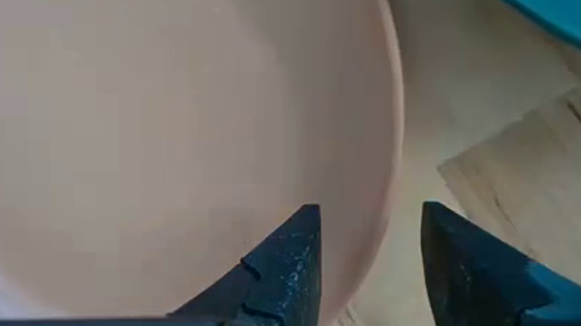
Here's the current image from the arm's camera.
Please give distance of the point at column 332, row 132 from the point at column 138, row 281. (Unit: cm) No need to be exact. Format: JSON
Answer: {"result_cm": 9}
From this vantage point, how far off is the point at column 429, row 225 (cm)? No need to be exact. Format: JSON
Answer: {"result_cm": 9}
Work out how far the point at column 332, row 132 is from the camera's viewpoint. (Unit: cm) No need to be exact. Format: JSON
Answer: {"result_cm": 12}
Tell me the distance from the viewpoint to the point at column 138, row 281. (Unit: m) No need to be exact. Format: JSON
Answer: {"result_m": 0.16}
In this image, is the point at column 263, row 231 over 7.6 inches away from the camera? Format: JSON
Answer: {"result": false}
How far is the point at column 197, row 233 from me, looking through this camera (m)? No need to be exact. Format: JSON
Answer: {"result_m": 0.15}
